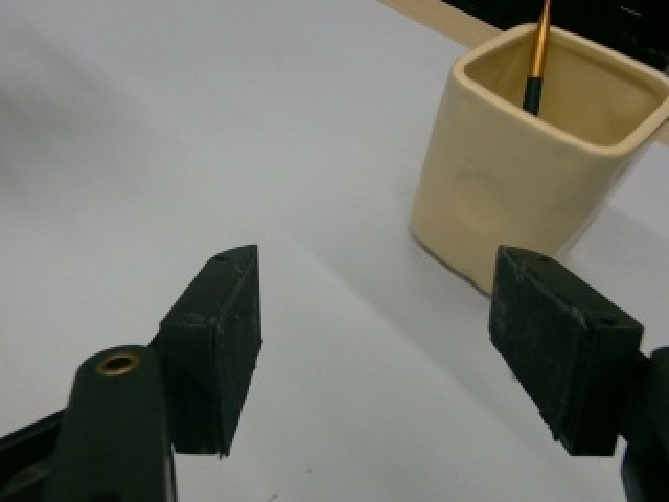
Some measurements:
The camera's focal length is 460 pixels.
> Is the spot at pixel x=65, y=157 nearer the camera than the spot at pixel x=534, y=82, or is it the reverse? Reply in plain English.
In this photo, of the spot at pixel x=65, y=157 and the spot at pixel x=534, y=82, the one closer to the camera is the spot at pixel x=534, y=82.
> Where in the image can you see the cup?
x=534, y=157
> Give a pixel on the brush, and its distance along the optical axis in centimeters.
x=536, y=53, 22.4cm
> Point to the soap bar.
I can't find the soap bar in this picture.
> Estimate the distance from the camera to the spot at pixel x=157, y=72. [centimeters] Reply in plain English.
The camera sees the spot at pixel x=157, y=72 at a depth of 37.4cm.
